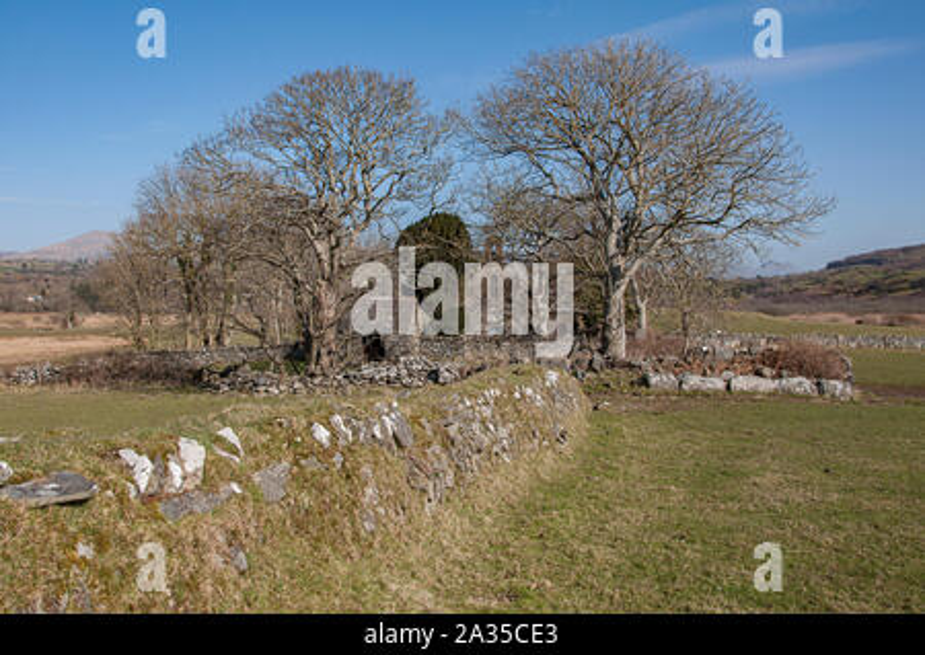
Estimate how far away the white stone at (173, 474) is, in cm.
455.9
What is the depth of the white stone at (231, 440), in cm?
527.9
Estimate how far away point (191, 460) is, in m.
4.727
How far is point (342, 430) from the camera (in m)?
6.309
